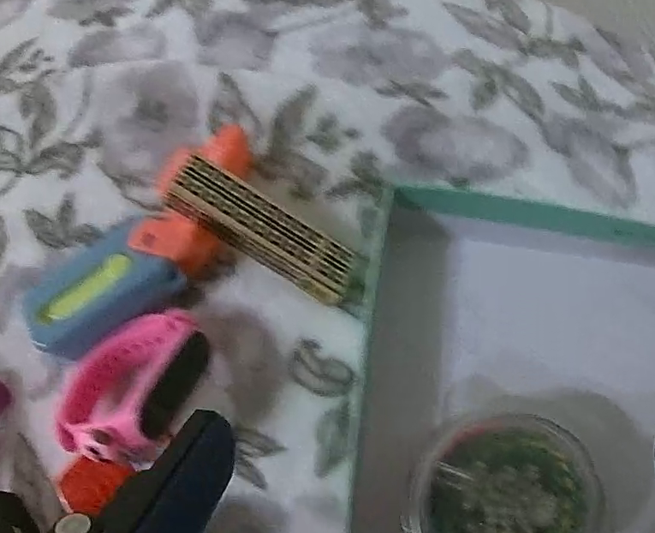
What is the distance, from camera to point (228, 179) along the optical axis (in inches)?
7.97

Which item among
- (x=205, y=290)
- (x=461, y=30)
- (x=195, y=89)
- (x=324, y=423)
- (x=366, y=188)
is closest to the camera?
(x=324, y=423)

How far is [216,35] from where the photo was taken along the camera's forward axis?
0.944 ft

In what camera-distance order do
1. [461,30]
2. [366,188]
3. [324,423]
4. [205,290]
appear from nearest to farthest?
[324,423]
[205,290]
[366,188]
[461,30]

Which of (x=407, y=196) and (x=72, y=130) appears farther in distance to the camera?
(x=72, y=130)

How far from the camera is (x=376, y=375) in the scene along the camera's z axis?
197mm

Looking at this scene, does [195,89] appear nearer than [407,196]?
No

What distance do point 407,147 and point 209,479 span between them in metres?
0.190

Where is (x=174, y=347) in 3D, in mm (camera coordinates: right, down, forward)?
(-53, 27, 175)

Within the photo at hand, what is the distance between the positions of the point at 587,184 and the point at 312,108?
0.474 ft

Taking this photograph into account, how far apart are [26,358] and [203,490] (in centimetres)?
15.0

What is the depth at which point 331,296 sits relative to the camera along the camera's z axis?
208mm

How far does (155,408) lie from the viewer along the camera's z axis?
0.529ft

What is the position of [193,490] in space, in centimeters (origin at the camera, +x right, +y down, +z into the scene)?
(-2.7, 4.2, 9.2)

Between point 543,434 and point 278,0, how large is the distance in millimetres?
287

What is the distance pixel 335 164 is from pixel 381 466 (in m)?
0.136

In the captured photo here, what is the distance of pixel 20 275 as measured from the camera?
0.218 meters

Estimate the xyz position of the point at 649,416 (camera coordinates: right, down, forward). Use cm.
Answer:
(13.3, 6.5, 18.6)

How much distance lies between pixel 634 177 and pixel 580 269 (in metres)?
0.077

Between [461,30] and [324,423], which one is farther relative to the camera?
[461,30]

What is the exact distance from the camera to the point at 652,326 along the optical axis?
0.204m

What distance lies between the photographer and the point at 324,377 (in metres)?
0.200

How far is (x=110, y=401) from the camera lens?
0.641ft
